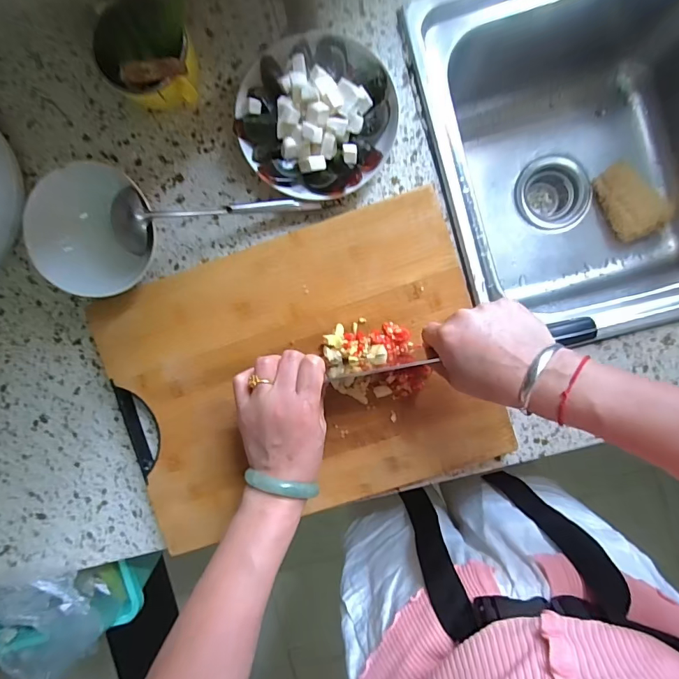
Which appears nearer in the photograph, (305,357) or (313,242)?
(305,357)

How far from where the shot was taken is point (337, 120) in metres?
0.43

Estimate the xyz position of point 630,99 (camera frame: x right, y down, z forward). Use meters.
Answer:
(0.430, -0.355, 0.630)

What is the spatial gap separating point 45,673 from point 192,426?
37.2cm

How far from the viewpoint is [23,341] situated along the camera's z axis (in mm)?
498

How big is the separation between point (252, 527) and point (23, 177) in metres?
0.46

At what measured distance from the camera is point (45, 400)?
1.638 feet

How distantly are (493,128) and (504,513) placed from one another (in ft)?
1.81

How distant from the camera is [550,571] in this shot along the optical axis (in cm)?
35.2

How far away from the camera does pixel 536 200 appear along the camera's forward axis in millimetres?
710

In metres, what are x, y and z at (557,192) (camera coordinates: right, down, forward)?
(0.356, -0.240, 0.695)

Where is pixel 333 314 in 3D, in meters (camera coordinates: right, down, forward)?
(-0.006, -0.026, 0.449)

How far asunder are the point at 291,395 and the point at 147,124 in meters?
0.36

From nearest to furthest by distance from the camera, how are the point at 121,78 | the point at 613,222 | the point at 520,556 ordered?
the point at 520,556
the point at 121,78
the point at 613,222

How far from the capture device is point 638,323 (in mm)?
456

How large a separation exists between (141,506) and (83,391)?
150 millimetres

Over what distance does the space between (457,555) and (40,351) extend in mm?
508

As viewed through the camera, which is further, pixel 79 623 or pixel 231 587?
pixel 79 623

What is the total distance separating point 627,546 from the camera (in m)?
0.41

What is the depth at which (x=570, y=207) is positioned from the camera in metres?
0.68

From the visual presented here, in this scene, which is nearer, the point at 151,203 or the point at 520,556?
the point at 520,556

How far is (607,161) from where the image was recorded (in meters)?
0.65

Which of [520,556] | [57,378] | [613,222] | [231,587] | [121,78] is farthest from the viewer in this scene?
[613,222]
